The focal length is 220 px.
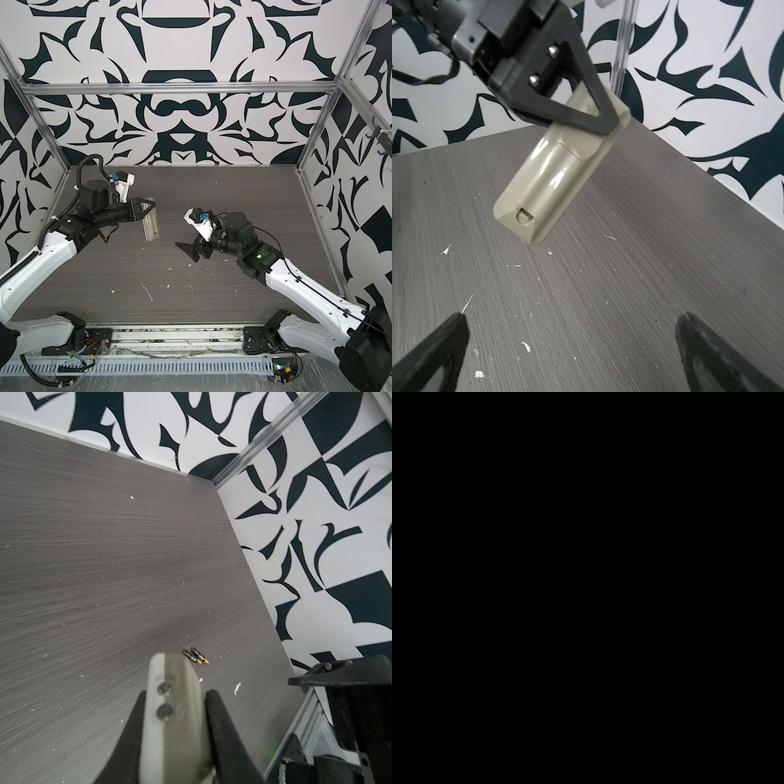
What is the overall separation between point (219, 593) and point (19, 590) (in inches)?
16.80

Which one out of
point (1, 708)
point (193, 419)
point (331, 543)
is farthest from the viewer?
point (331, 543)

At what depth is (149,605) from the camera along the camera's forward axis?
0.41m

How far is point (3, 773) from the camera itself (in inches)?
8.38

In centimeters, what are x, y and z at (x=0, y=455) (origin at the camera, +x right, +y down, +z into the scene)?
(-29.9, -18.9, 30.3)

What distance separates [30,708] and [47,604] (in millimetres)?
119

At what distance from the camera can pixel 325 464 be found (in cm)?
63.1

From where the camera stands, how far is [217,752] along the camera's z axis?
0.214 ft

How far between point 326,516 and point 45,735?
0.76 metres

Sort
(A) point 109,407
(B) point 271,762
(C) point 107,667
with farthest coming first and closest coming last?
(B) point 271,762, (A) point 109,407, (C) point 107,667

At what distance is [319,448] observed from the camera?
63.3 centimetres

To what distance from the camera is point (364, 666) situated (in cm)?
19.3

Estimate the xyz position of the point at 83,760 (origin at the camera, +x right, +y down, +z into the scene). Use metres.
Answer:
(-0.138, 0.197, 0.265)

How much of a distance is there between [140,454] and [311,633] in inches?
27.75

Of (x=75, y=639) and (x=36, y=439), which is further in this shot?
(x=36, y=439)

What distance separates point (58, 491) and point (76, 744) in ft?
1.17

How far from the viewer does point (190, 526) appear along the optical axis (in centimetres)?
59.4

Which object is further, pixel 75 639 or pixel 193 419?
pixel 193 419

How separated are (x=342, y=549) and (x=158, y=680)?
0.71 meters

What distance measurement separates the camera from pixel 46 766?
0.781 feet

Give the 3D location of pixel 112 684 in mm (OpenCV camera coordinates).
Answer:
(-123, 131, 316)

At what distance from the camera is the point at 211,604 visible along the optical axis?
21.25 inches

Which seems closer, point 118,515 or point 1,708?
point 1,708
